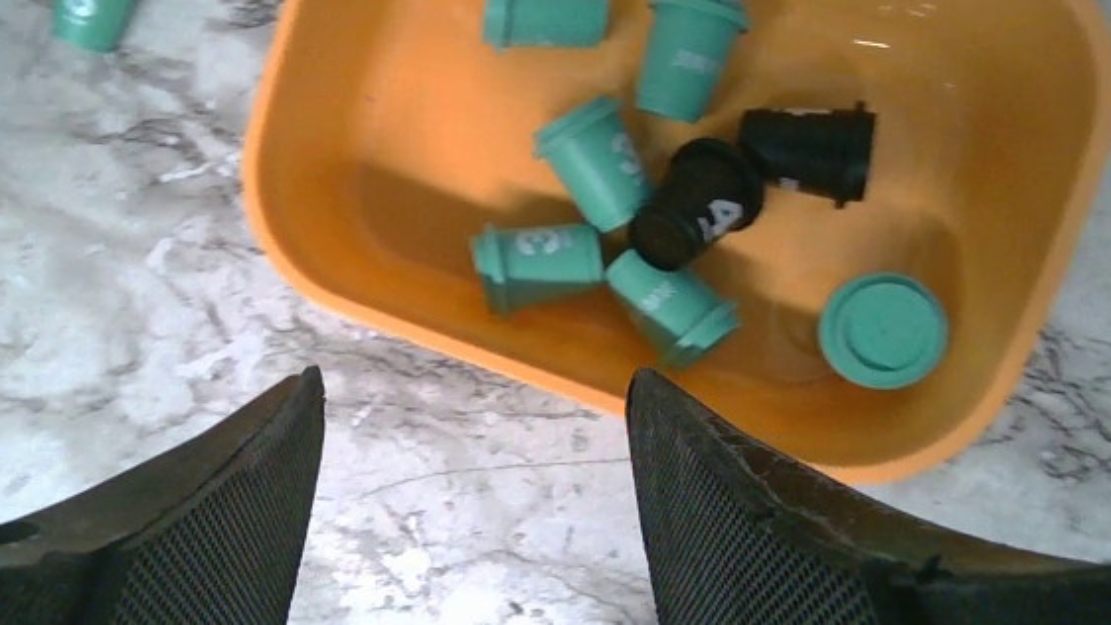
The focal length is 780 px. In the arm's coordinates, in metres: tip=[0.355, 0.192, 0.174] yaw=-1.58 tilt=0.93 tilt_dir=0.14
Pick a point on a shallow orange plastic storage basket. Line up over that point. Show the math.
Shallow orange plastic storage basket: pixel (392, 127)
Spot straight below the gripper: (526, 370)
Error right in the image ≈ -0.062 m
Error up in the image ≈ 0.093 m
Image right, in the arm's axes = (cos(yaw), sin(yaw)) = (cos(-1.58), sin(-1.58)) = (-0.009, -1.000)
Image up, in the arm's axes = (-sin(yaw), cos(yaw)) = (1.000, -0.009)
Move = error right * image right + error up * image up = -0.062 * (-0.009, -1.000) + 0.093 * (1.000, -0.009) = (0.094, 0.061) m
New position = tip + move = (0.355, 0.192) + (0.094, 0.061) = (0.449, 0.253) m
Distance to move = sqrt(0.094^2 + 0.061^2) = 0.112 m
Lined up before moving (within 0.02 m)? 0.112 >= 0.02, so no
